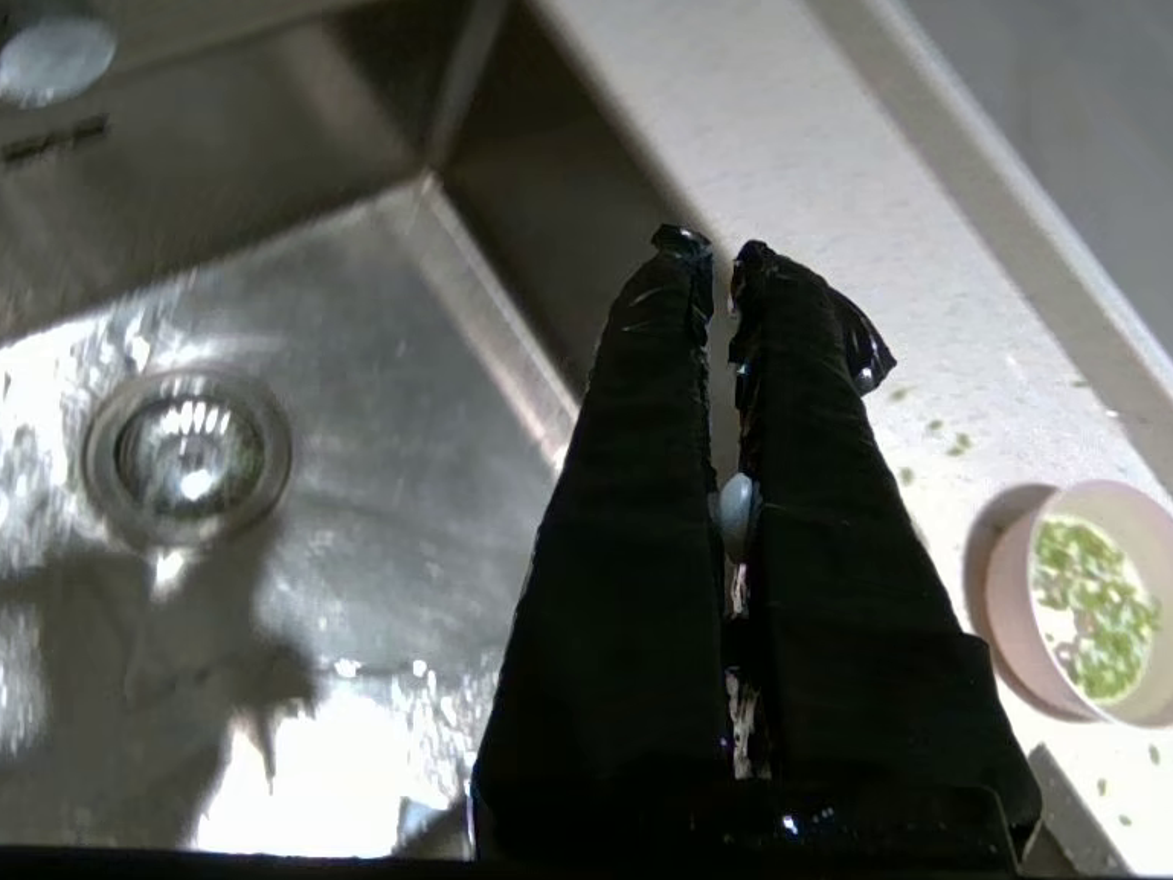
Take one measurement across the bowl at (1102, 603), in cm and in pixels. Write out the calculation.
Actual size ≈ 12.1 cm
Edge pixels: (1102, 481), (1102, 720)
Size in the image = 720 - 481 = 239 px
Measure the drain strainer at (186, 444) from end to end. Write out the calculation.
Actual size ≈ 10.9 cm
Edge pixels: (186, 371), (186, 545)
Size in the image = 545 - 371 = 174 px
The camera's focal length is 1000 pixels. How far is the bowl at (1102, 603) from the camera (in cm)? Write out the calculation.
Distance = focal length × actual size / size in the image = 1000 × 12.1 / 239 = 50.6 cm
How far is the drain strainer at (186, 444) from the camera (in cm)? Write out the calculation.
Distance = focal length × actual size / size in the image = 1000 × 10.9 / 174 = 62.6 cm
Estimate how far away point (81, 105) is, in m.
0.457
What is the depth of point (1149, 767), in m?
0.509
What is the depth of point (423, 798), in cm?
58.4
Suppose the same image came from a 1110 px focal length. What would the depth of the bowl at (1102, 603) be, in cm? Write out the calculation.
Distance = focal length × actual size / size in the image = 1110 × 12.1 / 239 = 56.2 cm
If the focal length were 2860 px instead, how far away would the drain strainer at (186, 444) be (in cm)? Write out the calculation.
Distance = focal length × actual size / size in the image = 2860 × 10.9 / 174 = 179.2 cm
